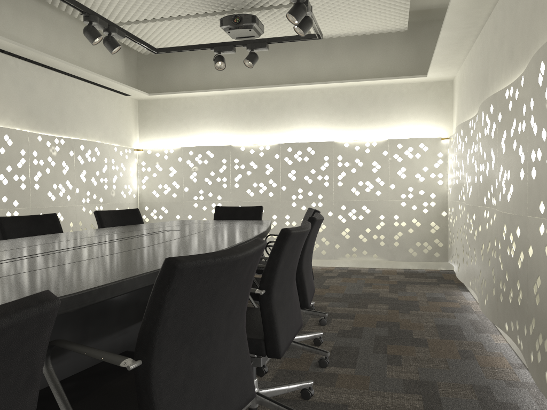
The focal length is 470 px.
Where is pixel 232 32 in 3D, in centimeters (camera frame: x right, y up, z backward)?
(-36, 150, -413)

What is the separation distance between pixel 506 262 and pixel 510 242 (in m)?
0.16

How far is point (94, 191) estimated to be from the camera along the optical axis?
496 centimetres

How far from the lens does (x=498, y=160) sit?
259 centimetres

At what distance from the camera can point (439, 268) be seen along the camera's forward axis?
511 centimetres

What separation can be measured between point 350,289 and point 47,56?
10.7ft

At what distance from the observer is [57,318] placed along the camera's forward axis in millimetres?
1408

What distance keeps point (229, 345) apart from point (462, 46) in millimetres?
3499

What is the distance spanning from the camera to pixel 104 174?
5.12m

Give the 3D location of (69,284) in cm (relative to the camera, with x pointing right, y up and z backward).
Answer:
(-51, -20, -118)

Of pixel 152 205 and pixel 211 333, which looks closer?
pixel 211 333

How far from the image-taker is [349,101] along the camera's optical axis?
528 centimetres

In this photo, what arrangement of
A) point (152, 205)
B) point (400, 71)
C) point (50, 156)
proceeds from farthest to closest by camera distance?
1. point (152, 205)
2. point (400, 71)
3. point (50, 156)

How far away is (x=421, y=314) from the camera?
10.9ft

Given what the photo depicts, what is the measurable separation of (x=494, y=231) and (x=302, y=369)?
1.38m

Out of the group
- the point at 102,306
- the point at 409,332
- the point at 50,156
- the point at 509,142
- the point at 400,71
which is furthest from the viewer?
the point at 400,71

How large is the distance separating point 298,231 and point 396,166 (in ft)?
11.9

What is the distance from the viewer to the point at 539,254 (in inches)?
75.3

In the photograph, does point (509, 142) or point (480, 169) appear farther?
point (480, 169)

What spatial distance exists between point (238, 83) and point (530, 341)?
4.38 meters

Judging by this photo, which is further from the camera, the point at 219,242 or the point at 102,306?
the point at 219,242

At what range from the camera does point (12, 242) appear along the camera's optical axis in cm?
222

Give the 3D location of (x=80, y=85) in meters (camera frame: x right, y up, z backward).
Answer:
(-1.96, 1.22, -4.81)
